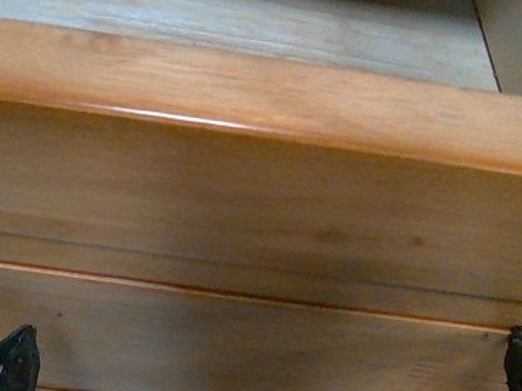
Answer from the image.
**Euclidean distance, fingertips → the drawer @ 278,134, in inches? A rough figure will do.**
2 in

